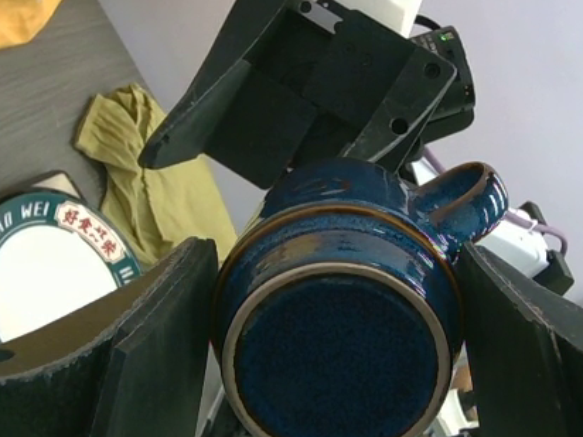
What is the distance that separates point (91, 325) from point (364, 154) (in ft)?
0.53

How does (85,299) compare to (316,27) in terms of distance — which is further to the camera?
(85,299)

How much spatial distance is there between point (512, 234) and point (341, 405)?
0.40m

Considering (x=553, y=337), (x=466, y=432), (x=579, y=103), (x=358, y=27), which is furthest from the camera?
(x=466, y=432)

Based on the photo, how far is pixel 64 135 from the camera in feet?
2.12

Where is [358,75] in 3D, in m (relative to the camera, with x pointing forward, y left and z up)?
(0.258, -0.032, 0.068)

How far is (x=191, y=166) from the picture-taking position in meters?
0.80

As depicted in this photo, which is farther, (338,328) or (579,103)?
(579,103)

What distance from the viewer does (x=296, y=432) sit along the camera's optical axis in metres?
0.13

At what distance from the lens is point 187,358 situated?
11.8 cm

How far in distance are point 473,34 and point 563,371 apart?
785 mm

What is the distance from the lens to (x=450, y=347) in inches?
4.59

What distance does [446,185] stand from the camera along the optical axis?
0.16 meters

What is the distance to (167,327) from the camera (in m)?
0.10

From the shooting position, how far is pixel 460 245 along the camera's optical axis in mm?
141

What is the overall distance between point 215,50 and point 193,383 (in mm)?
158

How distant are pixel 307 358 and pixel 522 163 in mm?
813

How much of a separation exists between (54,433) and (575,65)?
86.2cm

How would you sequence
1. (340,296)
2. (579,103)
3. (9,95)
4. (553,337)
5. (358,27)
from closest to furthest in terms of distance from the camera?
1. (553,337)
2. (340,296)
3. (358,27)
4. (9,95)
5. (579,103)

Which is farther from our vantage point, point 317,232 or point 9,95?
point 9,95

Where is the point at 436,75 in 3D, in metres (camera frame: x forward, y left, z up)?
(0.249, -0.067, 0.066)

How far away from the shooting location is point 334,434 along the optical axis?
0.12m

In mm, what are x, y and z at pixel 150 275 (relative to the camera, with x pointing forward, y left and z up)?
(116, 28, -11)
